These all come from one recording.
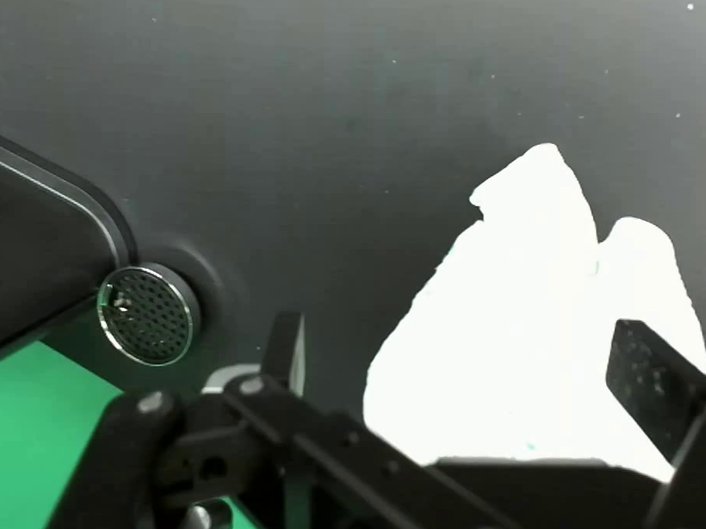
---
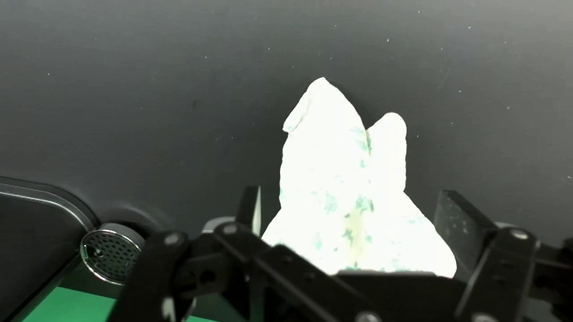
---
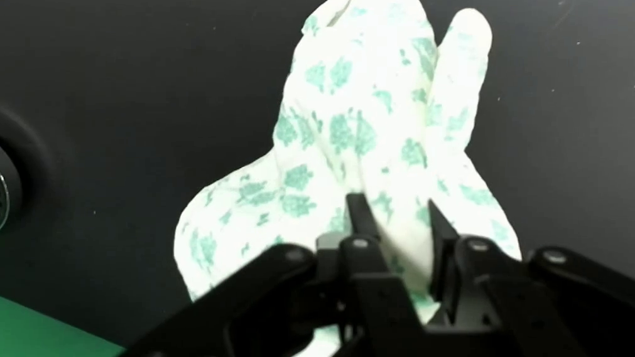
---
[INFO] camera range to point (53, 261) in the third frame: 393 mm
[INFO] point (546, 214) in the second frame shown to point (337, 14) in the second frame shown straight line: 313 mm
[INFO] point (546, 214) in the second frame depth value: 362 mm
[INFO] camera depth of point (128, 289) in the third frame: 398 mm
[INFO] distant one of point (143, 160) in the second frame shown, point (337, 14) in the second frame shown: Point (143, 160) in the second frame shown
